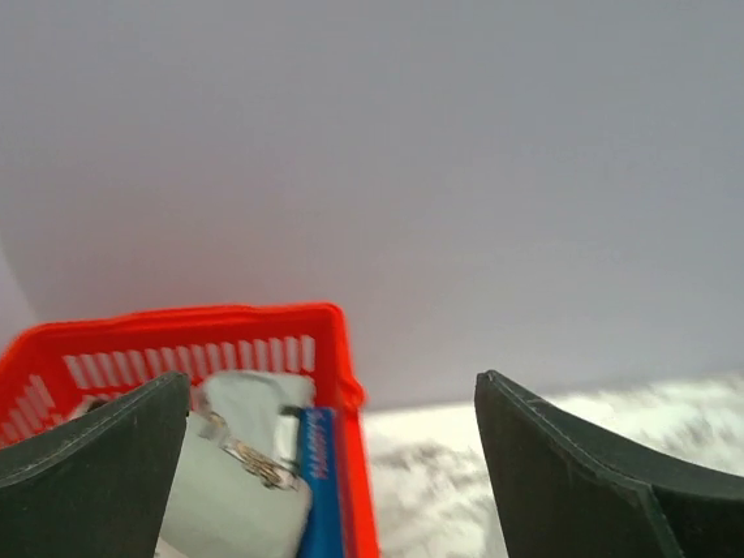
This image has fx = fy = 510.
Query: Determine if the end effector, advanced 20 millimetres along its pointing direction, would still be short of the white packet at (224,496).
Result: Yes.
Query: Left or right of the gripper: the red plastic lattice basket at (193,320)?
Result: left
Query: Looking at the image, is the white packet at (224,496) situated on the gripper's left or right?
Result: left
Query: How far is it from the fingertips to the blue box at (323,523) (mm)? Leave out the unit.
Result: 261
Query: Along the gripper's forward direction, how far do the fingertips have left to the red plastic lattice basket at (193,320) (mm)? Leave out the unit.
Result: 244
